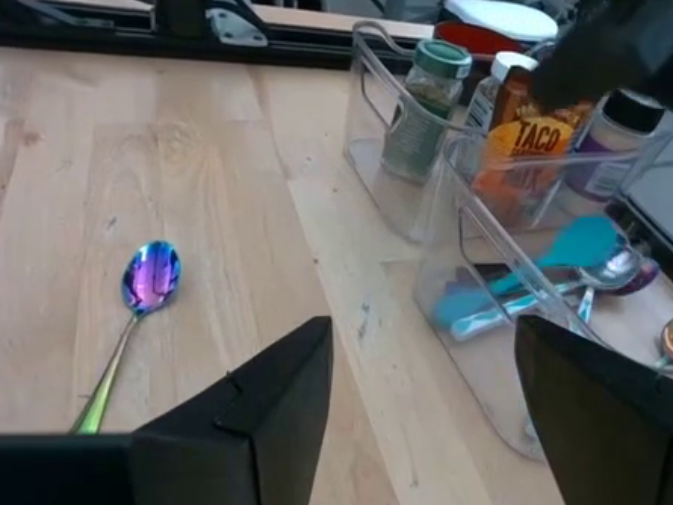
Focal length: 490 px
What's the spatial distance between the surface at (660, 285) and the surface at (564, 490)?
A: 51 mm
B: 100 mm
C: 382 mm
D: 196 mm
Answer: C
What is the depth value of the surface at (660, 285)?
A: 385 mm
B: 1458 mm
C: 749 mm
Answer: A
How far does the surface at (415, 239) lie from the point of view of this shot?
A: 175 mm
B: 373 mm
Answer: B
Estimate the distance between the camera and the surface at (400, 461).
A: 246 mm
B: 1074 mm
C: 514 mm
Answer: A
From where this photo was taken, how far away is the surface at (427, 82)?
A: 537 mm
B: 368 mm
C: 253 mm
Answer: B
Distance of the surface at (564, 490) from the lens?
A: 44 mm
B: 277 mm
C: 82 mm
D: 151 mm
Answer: C
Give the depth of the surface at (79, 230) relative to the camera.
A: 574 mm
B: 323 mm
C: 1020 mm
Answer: B
